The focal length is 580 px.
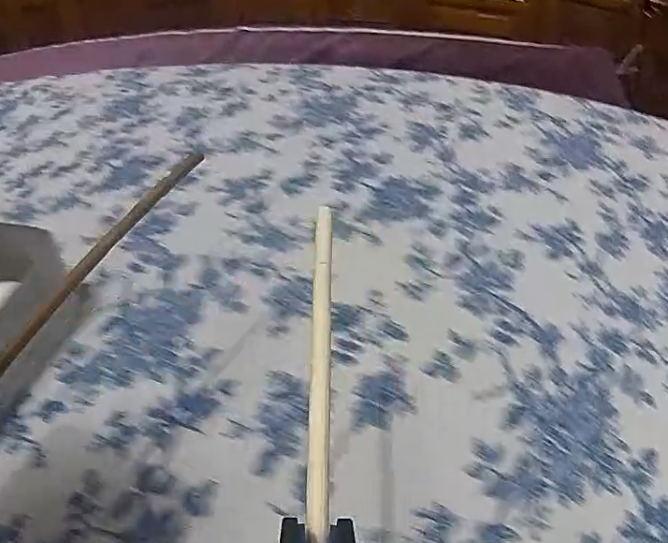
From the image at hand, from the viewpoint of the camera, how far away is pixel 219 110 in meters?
0.56

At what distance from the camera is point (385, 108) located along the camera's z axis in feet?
1.78

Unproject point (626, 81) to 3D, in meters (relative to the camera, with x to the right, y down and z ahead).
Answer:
(0.538, -0.381, 0.945)

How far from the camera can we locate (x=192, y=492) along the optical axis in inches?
9.26

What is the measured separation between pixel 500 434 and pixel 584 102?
0.46 meters

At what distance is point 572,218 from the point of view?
392mm

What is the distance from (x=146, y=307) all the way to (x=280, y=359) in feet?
0.32

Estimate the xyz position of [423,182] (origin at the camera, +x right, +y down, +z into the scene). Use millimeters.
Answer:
(67, -69, 432)

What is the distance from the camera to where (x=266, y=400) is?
27.5 centimetres

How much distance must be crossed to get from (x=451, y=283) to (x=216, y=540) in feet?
0.65

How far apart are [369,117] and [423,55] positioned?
0.58 metres

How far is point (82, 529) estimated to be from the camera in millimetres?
221

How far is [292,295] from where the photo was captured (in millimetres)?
334

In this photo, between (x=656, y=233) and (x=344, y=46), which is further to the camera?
(x=344, y=46)

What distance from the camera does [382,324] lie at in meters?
0.31

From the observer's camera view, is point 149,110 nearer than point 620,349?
No

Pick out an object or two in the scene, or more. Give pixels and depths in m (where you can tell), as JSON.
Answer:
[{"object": "pale chopstick", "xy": [319, 365], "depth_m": 0.153}, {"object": "brown chopstick", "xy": [94, 257]}]

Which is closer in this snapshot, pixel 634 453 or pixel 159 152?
pixel 634 453
